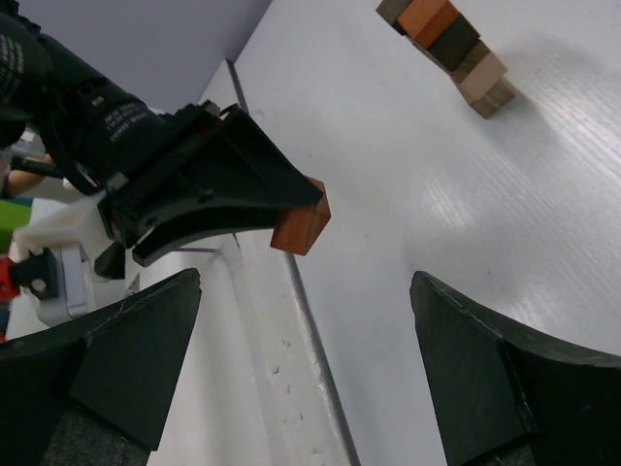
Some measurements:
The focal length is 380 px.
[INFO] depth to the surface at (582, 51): 28.1 centimeters
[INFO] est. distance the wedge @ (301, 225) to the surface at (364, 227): 15.3 centimeters
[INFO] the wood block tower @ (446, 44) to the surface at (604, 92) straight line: 11.8 centimeters
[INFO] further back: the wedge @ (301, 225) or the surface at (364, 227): The surface at (364, 227)
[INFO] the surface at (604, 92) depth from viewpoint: 26.4 centimeters
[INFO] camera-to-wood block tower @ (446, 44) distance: 25.5 centimeters
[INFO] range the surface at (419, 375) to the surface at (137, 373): 27.4 centimeters
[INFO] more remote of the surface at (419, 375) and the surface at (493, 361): The surface at (419, 375)
